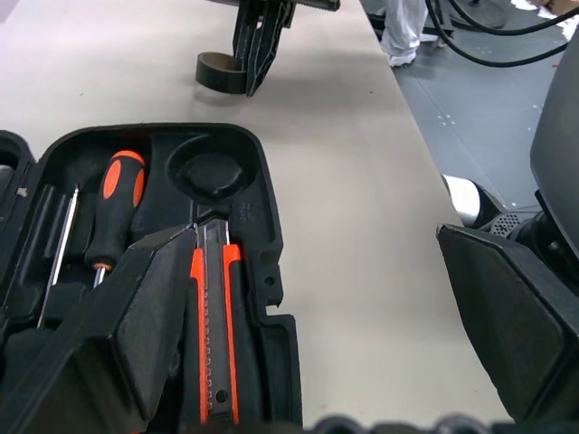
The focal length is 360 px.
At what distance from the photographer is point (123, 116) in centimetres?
28.0

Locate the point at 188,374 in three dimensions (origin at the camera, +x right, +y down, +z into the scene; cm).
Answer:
(-4.4, 6.8, 15.5)

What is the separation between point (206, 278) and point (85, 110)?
0.20 meters

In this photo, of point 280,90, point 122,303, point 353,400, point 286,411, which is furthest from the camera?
point 280,90

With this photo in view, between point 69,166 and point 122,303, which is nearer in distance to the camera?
point 122,303

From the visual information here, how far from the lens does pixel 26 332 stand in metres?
0.16

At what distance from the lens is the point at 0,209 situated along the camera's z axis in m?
0.20

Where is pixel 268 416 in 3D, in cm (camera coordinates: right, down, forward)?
(-0.9, 8.2, 14.8)

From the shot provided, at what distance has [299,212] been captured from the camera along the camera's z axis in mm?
235

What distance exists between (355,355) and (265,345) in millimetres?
52

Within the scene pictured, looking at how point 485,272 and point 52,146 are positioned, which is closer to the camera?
point 485,272

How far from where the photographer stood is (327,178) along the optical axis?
0.834 feet

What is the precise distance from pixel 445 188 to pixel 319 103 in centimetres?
12.5

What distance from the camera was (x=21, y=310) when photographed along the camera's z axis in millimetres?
168

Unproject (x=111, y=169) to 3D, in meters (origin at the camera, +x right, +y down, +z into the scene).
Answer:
(-0.110, -0.031, 0.219)

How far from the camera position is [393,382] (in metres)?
0.18

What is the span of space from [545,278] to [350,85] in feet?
0.94

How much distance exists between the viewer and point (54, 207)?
20.6cm

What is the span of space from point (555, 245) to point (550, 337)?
232mm

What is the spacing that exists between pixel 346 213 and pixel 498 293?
164mm

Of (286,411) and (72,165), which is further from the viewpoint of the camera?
(72,165)

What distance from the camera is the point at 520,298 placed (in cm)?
6.8

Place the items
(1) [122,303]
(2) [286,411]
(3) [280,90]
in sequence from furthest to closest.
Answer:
(3) [280,90] > (2) [286,411] > (1) [122,303]
